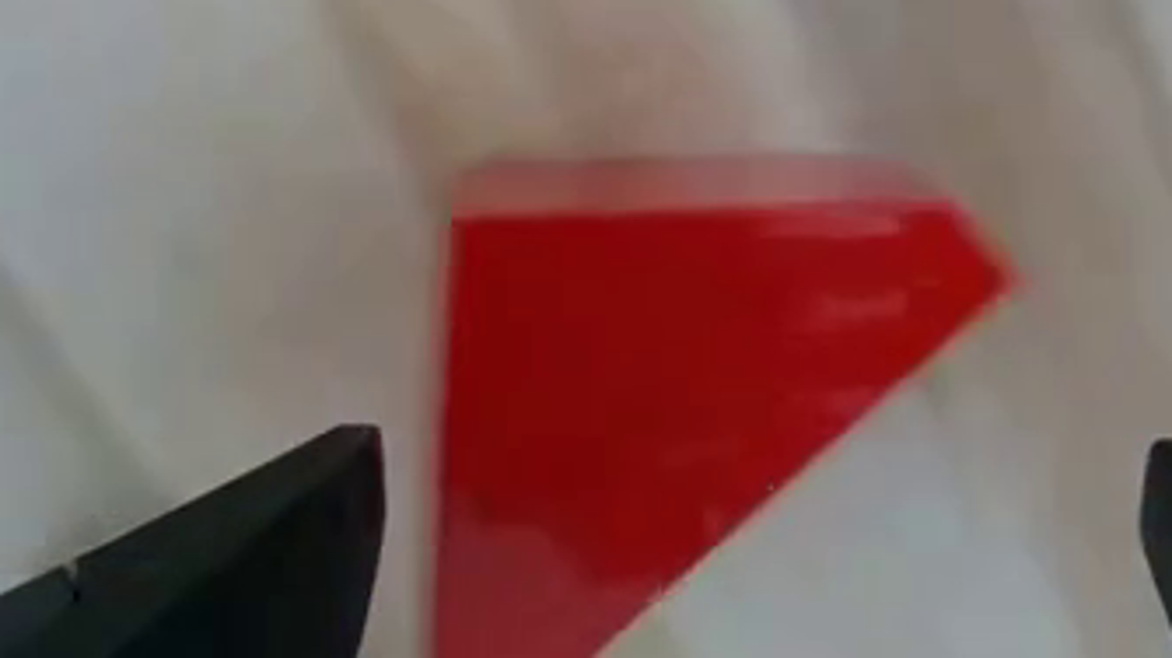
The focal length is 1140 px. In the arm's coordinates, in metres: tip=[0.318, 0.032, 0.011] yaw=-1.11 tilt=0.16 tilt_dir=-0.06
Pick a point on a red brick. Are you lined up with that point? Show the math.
Red brick: pixel (662, 400)
Spot straight below the gripper: (771, 476)
Gap right in the image: about -0.011 m
Gap up in the image: about 0.009 m
Image right, in the arm's axes = (cos(yaw), sin(yaw)) = (cos(-1.11), sin(-1.11)) = (0.445, -0.896)
Image up, in the arm's axes = (-sin(yaw), cos(yaw)) = (0.896, 0.445)
Move = gap right * image right + gap up * image up = -0.011 * (0.445, -0.896) + 0.009 * (0.896, 0.445) = (0.003, 0.014) m
Goal = tip + move = (0.318, 0.032) + (0.003, 0.014) = (0.321, 0.046) m
Length of the move = sqrt(0.003^2 + 0.014^2) = 0.014 m
Lined up (within 0.02 m)? 0.014 < 0.02, so yes
